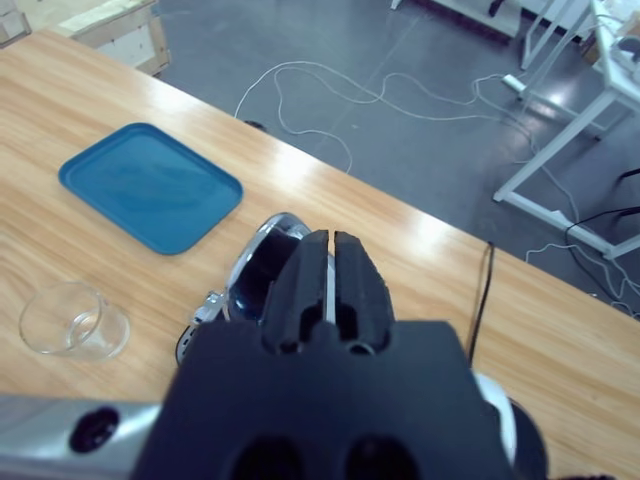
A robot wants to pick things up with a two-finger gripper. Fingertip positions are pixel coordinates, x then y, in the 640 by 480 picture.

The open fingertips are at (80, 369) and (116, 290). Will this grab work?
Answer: Yes

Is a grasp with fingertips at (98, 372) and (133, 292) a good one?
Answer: No

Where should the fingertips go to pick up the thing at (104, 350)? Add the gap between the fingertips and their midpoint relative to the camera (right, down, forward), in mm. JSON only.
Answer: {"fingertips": [[76, 332], [132, 340]], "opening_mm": 55, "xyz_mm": [-231, 85, 305]}

